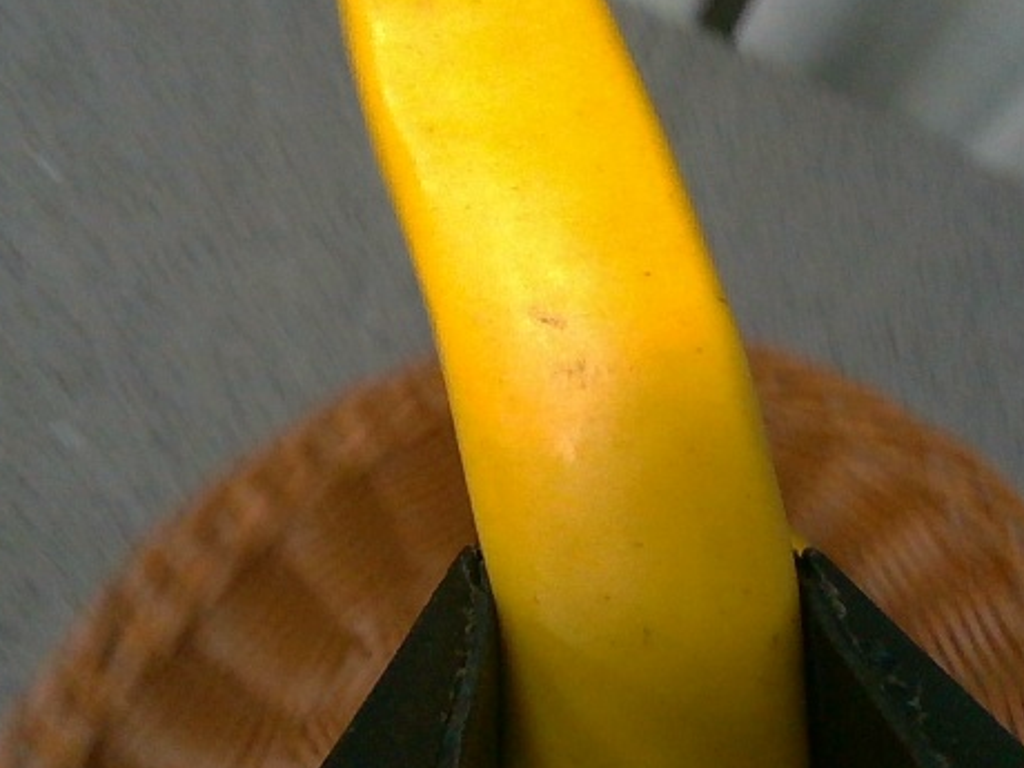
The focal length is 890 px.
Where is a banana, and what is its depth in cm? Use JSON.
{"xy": [637, 544], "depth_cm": 8.0}
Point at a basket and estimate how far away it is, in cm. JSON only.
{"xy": [217, 671], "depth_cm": 18.4}
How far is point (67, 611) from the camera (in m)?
0.221
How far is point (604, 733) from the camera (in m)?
0.080
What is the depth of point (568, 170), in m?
0.088
